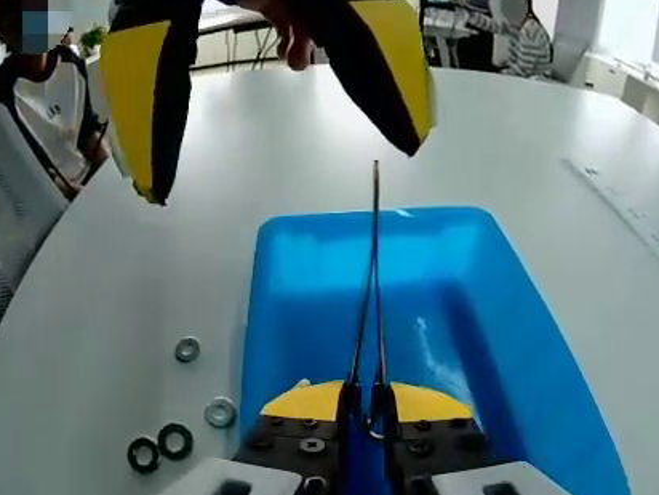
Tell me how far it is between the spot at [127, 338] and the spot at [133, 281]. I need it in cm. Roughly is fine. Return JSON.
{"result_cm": 5}
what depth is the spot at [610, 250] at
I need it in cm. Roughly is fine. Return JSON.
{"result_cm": 21}
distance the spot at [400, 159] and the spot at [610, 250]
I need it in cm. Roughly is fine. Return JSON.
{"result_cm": 22}
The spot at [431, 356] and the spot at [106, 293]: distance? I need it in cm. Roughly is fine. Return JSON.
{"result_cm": 21}
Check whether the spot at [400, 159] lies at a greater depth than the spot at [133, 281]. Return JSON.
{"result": true}
